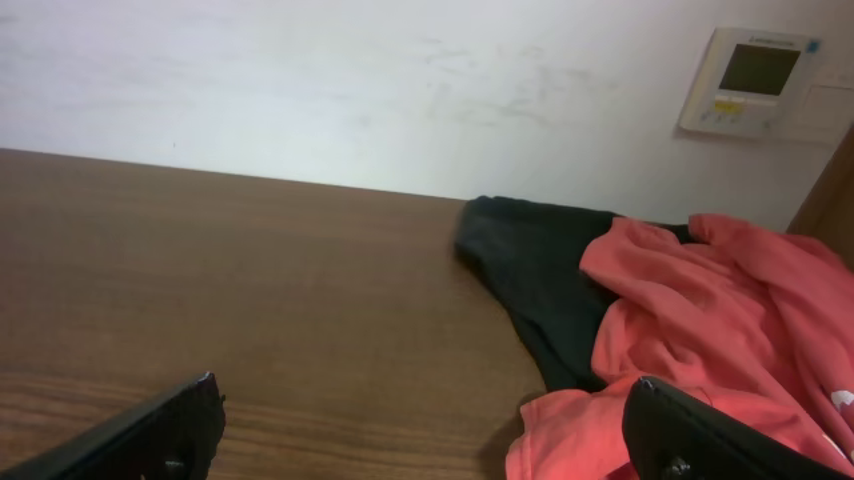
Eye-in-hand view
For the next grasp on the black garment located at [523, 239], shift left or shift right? Right, I think.
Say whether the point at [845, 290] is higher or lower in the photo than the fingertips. The point at [845, 290] is higher in the photo.
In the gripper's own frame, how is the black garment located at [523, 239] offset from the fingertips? The gripper should go 119 mm to the right, 147 mm down and 406 mm forward.
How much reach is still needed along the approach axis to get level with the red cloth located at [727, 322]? 210 mm.
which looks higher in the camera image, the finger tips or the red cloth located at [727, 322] In the camera image, the red cloth located at [727, 322] appears higher than the finger tips.
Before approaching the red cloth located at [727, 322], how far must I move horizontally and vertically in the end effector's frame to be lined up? In the gripper's own frame, pointing the fingers straight at the red cloth located at [727, 322] calls for a shift of 238 mm to the right and 129 mm down.
